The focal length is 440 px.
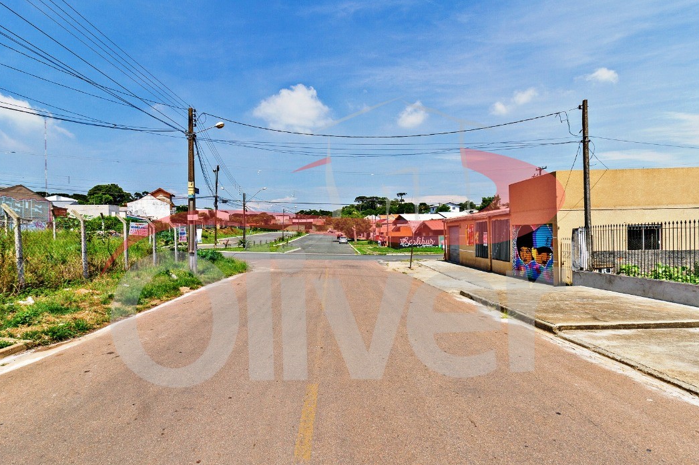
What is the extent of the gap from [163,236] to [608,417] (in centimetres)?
3252

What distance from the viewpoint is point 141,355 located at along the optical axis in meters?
6.37

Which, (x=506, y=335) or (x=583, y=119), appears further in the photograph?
(x=583, y=119)

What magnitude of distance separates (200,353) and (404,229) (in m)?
58.3

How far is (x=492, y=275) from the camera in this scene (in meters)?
22.0

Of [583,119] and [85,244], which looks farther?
[583,119]

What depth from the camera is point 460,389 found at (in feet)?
16.8

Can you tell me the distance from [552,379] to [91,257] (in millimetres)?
14549

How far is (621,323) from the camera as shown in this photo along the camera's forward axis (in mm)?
9045

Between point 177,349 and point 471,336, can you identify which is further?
point 471,336

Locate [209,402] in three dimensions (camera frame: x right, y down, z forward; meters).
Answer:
(-1.46, 1.77, 4.53)

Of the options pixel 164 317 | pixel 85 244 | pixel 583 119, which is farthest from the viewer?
pixel 583 119

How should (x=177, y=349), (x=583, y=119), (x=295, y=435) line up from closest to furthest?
(x=295, y=435), (x=177, y=349), (x=583, y=119)

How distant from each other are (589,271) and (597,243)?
1.24 m

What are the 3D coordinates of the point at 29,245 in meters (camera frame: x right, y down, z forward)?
(-9.36, 0.40, 12.60)

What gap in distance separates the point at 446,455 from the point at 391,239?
60.1 m

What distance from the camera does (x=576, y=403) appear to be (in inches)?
190

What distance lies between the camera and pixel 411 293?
47.7 ft

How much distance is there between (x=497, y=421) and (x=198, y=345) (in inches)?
184

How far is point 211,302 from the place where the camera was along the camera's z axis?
39.1 feet

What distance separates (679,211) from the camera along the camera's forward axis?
18.1m

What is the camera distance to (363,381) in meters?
5.28

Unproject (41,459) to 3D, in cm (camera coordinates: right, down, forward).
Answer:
(-242, 179, 337)
